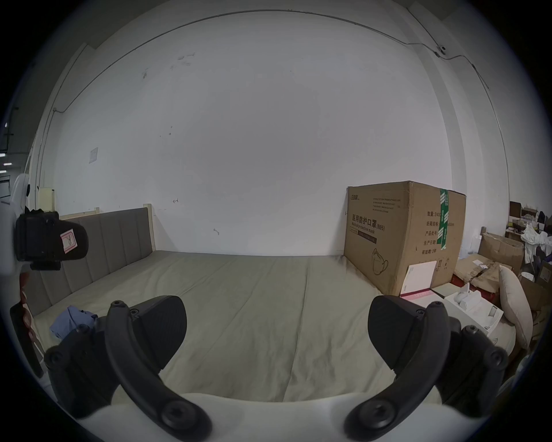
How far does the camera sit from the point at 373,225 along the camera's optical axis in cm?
75.6

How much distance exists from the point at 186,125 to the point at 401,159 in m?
1.725

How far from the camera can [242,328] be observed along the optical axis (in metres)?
0.432

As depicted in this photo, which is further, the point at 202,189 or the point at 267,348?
the point at 202,189

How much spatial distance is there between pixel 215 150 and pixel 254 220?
57.1 cm

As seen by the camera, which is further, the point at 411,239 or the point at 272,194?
the point at 272,194

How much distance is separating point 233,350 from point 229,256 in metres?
0.772

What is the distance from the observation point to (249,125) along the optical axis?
1.007 metres

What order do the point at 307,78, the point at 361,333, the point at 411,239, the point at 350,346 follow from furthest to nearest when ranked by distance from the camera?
the point at 307,78
the point at 411,239
the point at 361,333
the point at 350,346

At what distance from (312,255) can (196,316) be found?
85.6cm

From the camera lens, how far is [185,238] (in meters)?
1.114

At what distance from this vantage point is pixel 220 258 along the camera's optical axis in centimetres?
103.0

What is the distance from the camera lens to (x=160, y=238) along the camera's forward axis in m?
1.113

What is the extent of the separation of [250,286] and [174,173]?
0.986 m

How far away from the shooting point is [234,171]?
3.461ft

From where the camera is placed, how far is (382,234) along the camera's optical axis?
2.177 ft

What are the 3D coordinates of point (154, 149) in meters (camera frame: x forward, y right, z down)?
(1.013, -0.999, -0.589)

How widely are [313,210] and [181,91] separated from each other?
148.9cm

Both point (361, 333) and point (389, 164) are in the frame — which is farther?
point (389, 164)

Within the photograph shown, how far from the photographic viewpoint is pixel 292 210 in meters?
1.097

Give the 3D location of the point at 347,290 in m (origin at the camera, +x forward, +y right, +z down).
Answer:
(0.651, 0.323, 0.313)

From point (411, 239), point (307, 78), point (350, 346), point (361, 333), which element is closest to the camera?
point (350, 346)

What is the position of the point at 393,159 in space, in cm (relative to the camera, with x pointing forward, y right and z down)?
(101.7, 92.9, -48.6)
